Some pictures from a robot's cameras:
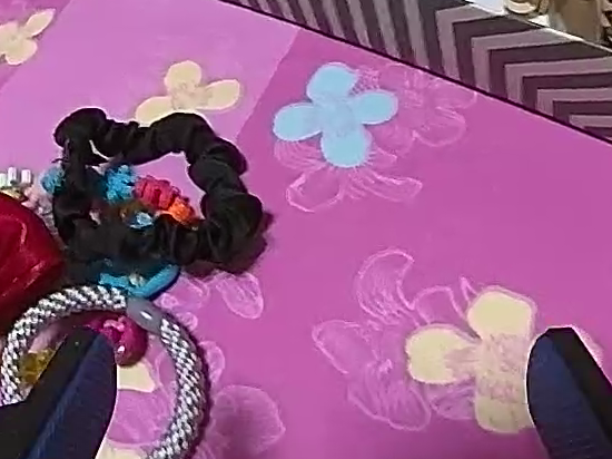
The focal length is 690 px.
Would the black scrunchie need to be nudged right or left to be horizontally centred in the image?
right
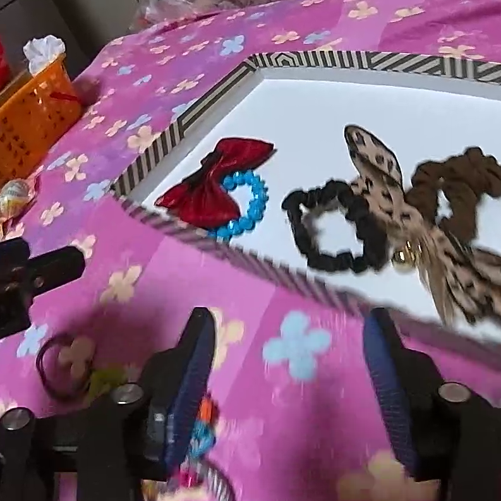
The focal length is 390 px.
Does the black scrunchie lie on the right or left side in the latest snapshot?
right
